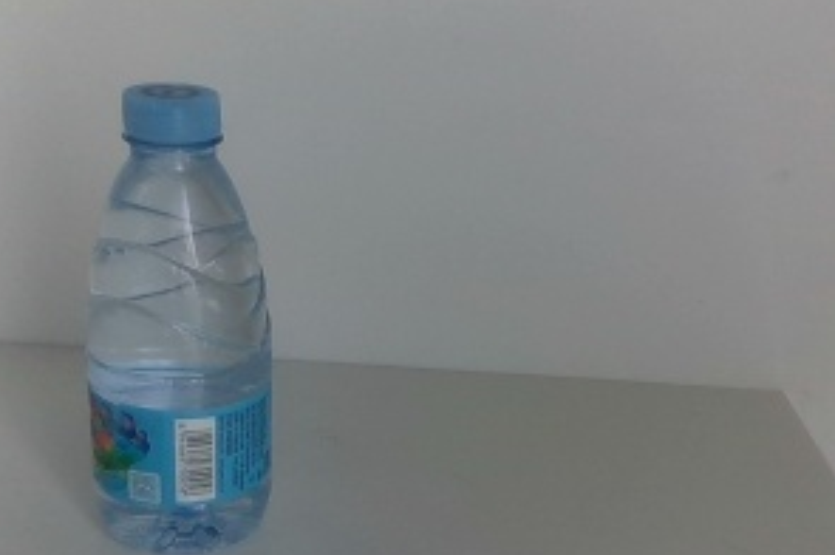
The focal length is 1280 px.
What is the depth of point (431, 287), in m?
0.659
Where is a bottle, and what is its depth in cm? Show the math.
Location: (179, 321)
Endpoints: (179, 86), (179, 550)
Size in the image = 550 - 86 = 464 px
Physical size ≈ 17.1 cm
Distance = focal length · physical size / size in the image = 1280 · 17.1 / 464 = 47.2 cm
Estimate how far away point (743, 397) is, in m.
0.683
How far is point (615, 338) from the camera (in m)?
0.672
